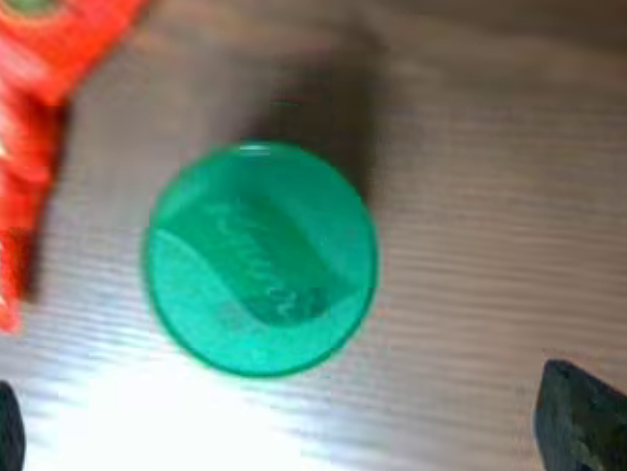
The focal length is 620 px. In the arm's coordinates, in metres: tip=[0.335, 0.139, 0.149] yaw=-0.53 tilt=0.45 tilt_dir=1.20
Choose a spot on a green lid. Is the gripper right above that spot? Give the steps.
Green lid: pixel (259, 243)
Going straight down, the gripper lands at: (286, 337)
Error right in the image: about -0.007 m
Error up in the image: about 0.026 m
Image right, in the arm's axes = (cos(yaw), sin(yaw)) = (cos(-0.53), sin(-0.53)) = (0.863, -0.506)
Image up, in the arm's axes = (-sin(yaw), cos(yaw)) = (0.506, 0.863)
Move = error right * image right + error up * image up = -0.007 * (0.863, -0.506) + 0.026 * (0.506, 0.863) = (0.007, 0.026) m
Target = tip + move = (0.335, 0.139) + (0.007, 0.026) = (0.342, 0.165) m
Length of the move = sqrt(0.007^2 + 0.026^2) = 0.027 m
Lined up (within 0.02 m)? 0.027 >= 0.02, so no
